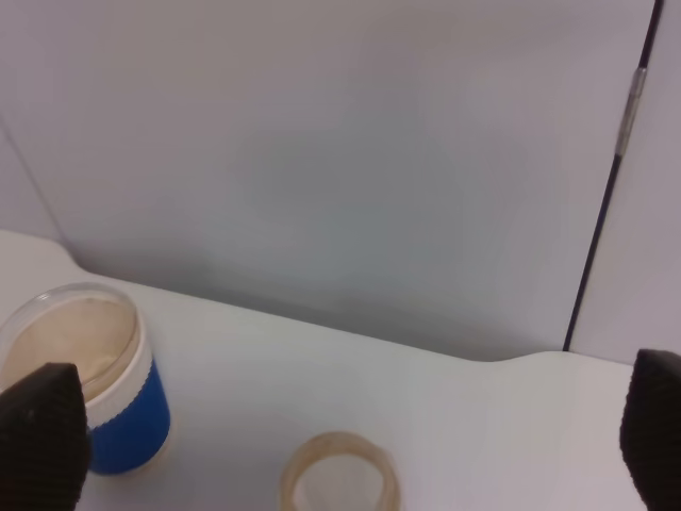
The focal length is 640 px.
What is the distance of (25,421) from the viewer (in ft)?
0.312

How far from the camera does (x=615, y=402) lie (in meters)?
0.450

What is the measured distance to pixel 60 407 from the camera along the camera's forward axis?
0.105 metres

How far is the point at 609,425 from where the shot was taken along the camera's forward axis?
437 millimetres

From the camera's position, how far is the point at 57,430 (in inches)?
4.10

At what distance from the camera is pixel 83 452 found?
114mm

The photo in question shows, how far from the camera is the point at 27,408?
97 mm

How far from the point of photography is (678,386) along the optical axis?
103 millimetres

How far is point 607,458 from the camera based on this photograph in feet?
1.369
